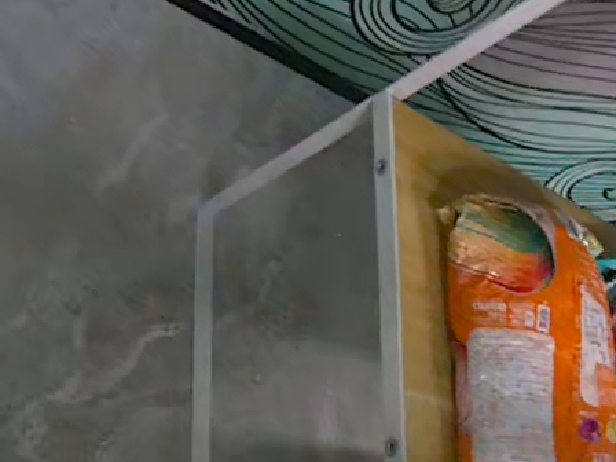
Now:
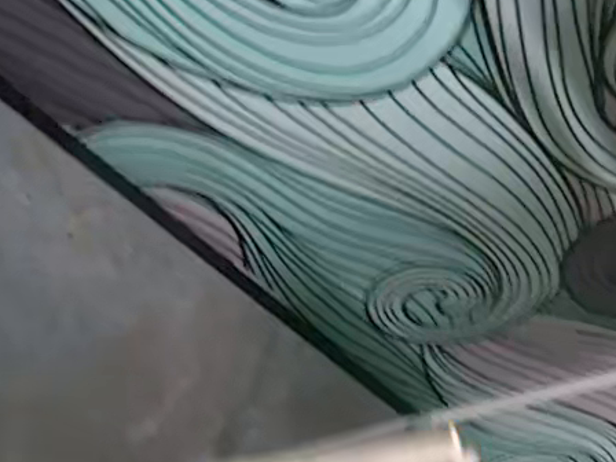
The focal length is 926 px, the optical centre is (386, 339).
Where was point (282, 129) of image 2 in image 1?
out of view
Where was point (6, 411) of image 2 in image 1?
out of view
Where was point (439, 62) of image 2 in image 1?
out of view
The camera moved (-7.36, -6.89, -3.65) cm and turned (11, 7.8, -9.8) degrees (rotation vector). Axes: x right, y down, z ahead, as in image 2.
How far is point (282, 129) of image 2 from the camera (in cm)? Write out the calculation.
In image 1: out of view, so can't triangulate
Estimated depth ≈ 57.2 cm
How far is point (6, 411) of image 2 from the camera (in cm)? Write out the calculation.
In image 1: out of view, so can't triangulate
Estimated depth ≈ 46.7 cm
